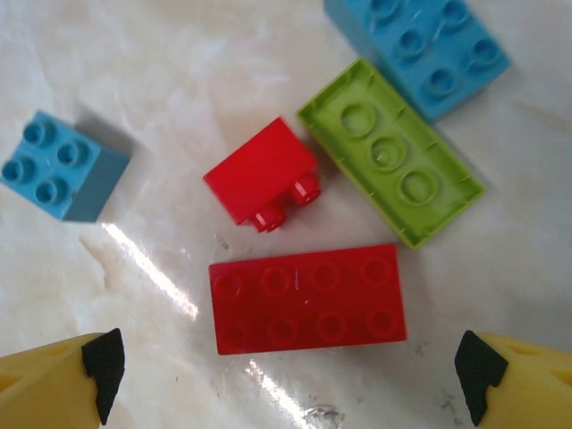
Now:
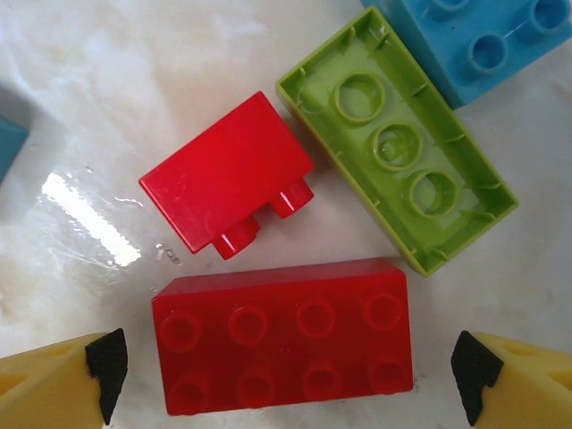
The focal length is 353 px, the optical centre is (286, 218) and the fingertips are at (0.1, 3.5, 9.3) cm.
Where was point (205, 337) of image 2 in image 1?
[245, 291]
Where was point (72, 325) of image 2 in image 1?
[152, 295]
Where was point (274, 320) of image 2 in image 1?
[295, 279]
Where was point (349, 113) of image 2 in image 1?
[349, 131]
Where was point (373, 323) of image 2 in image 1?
[368, 279]
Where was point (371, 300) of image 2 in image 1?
[366, 262]
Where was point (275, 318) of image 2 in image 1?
[295, 278]
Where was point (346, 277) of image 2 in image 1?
[348, 248]
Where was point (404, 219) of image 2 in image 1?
[395, 207]
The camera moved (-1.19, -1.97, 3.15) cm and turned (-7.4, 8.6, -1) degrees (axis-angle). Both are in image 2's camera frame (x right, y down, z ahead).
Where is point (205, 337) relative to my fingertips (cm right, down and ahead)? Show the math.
Same point in image 1: (245, 291)
Lens distortion: small
Corrected for the turn = (245, 291) rotated by (7.4, -8.6, 1) degrees = (190, 245)
Shift in y = 245 - 337 = -92 px
Pixels from centre = 245 - 218 = 27 px
Depth = (focal length · move down - pixels from centre · move ahead) / shift = (353 · (-1.97) - 27 · 3.15) / (-92) = (-695.41 - 85.05) / (-92) = -780.46 / (-92) = 8.5 cm
Right of the camera = (x - centre x) · depth / focal length = (205 - 286) · 8.5 / 353 = -2.0 cm
Down from the camera = (y - centre y) · depth / focal length = (337 - 218) · 8.5 / 353 = 2.9 cm
Offset = (right, down, depth) - fingertips = (-2.0, 2.9, 8.5) - (0.1, 3.5, 9.3) = (-2.1, -0.6, -0.8) cm
If I closed now, would that point be between the fingertips? maybe
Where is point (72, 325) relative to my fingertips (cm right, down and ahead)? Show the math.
Same point in image 1: (152, 295)
Lens distortion: small
Corrected for the turn = (152, 295) rotated by (7.4, -8.6, 1) degrees = (90, 249)
Shift in y = 249 - 325 = -76 px
Pixels from centre = 249 - 218 = 31 px
Depth = (focal length · move down - pixels from centre · move ahead) / shift = (353 · (-1.97) - 31 · 3.15) / (-76) = (-695.41 - 97.65) / (-76) = -793.06 / (-76) = 10.4 cm
Right of the camera = (x - centre x) · depth / focal length = (72 - 286) · 10.4 / 353 = -6.3 cm
Down from the camera = (y - centre y) · depth / focal length = (325 - 218) · 10.4 / 353 = 3.2 cm
Offset = (right, down, depth) - fingertips = (-6.3, 3.2, 10.4) - (0.1, 3.5, 9.3) = (-6.4, -0.3, 1.1) cm
If I closed now, would that point be between the fingertips? no
